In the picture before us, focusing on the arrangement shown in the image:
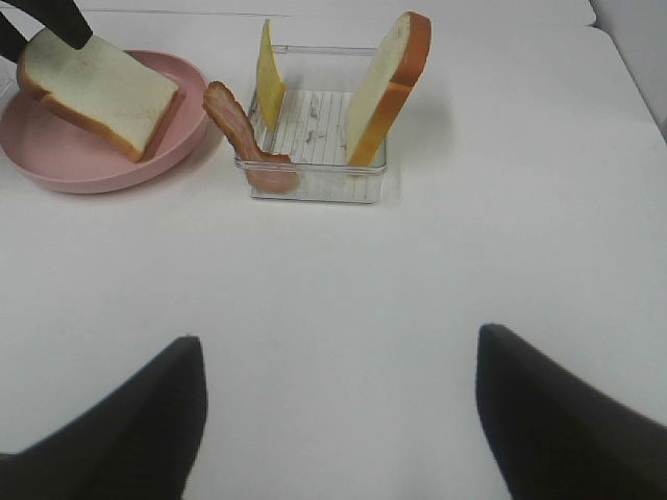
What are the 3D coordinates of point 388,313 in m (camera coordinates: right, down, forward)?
(0.043, 0.064, 0.406)

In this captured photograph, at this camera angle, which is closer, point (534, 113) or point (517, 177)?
point (517, 177)

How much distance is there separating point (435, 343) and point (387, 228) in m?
0.116

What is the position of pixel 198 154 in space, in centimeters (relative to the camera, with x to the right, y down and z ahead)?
(-13.6, -7.7, 52.5)

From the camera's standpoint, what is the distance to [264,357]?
0.383m

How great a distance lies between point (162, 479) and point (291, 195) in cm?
39.3

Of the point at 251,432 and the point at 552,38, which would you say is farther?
the point at 552,38

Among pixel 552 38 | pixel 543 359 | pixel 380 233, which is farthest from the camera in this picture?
pixel 552 38

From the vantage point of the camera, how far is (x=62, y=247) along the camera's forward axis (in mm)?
452

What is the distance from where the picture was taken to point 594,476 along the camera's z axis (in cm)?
7.2

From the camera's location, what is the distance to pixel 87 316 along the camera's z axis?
408 mm

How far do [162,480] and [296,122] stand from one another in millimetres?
490

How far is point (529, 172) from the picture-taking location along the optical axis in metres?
0.503

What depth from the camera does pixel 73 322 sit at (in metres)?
0.405

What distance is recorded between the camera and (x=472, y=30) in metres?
0.667

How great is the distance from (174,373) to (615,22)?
0.720 meters

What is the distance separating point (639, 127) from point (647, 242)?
0.159 meters

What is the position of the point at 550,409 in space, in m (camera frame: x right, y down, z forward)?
(0.035, 0.029, 0.086)

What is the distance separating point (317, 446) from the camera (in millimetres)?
343

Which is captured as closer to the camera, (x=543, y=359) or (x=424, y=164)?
(x=543, y=359)

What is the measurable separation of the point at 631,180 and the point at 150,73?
1.600 ft

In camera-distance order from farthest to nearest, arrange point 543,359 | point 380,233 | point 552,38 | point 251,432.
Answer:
1. point 552,38
2. point 380,233
3. point 251,432
4. point 543,359

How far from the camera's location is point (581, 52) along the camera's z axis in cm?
63.2
